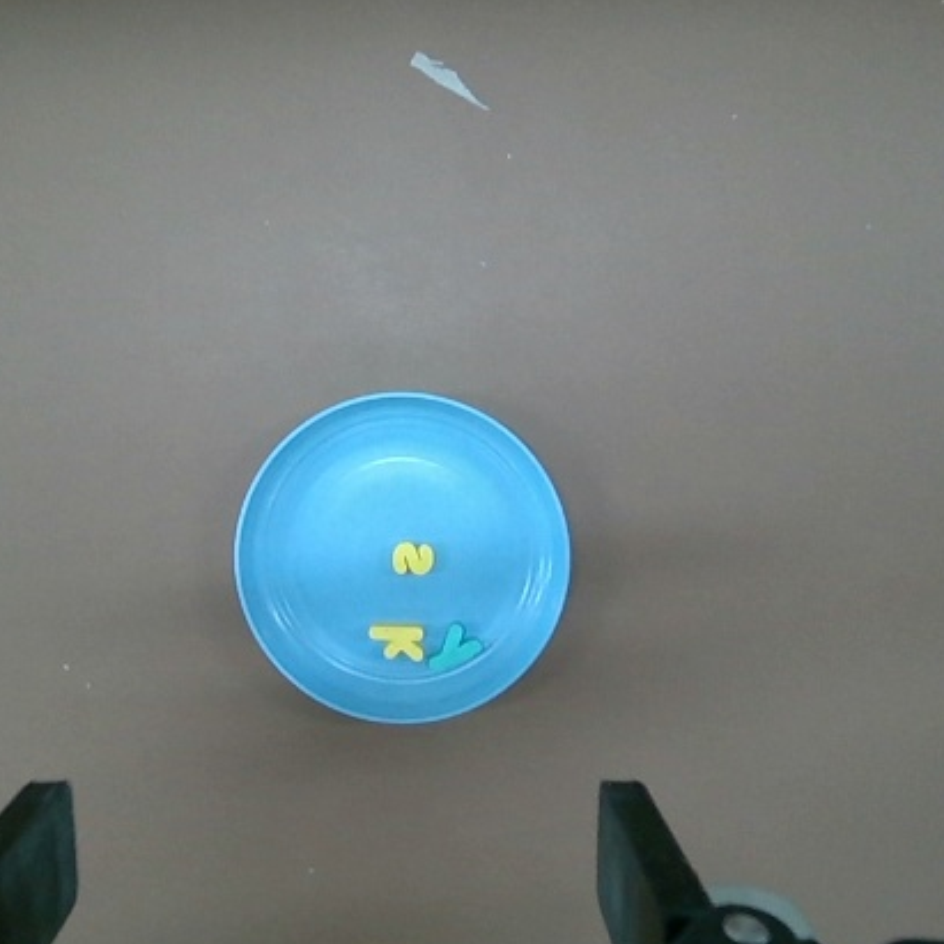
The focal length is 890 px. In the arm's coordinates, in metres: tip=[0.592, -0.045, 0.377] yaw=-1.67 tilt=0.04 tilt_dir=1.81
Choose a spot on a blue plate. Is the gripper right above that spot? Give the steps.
Blue plate: pixel (400, 536)
Spot straight below the gripper: (400, 505)
Offset right in the picture ≈ 0.000 m
Offset up in the picture ≈ -0.019 m
Picture right, in the arm's axes = (cos(yaw), sin(yaw)) = (cos(-1.67), sin(-1.67)) = (-0.099, -0.995)
Picture up, in the arm's axes = (-sin(yaw), cos(yaw)) = (0.995, -0.099)
Move = offset right × picture right + offset up × picture up = 0.000 × (-0.099, -0.995) + (-0.019) × (0.995, -0.099) = (-0.019, 0.002) m
Target = tip + move = (0.592, -0.045) + (-0.019, 0.002) = (0.573, -0.043) m
Length of the move = √((-0.019)² + 0.002²) = 0.019 m
Lined up (within 0.02 m)? 0.019 < 0.02, so yes
